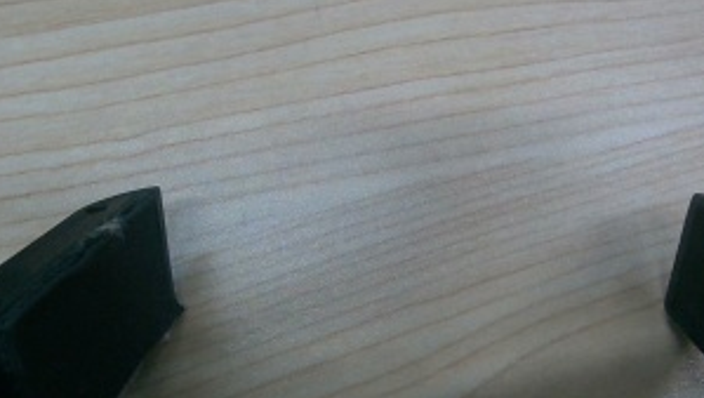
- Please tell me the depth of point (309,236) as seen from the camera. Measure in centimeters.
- About 11 centimeters.
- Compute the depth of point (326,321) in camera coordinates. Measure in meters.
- Around 0.11 meters.
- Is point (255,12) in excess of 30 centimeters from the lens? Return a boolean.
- False
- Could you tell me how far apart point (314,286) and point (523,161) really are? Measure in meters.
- Just about 0.05 meters.
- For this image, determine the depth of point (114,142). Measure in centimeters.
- Roughly 12 centimeters from the viewpoint.
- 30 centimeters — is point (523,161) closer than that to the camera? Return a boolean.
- True
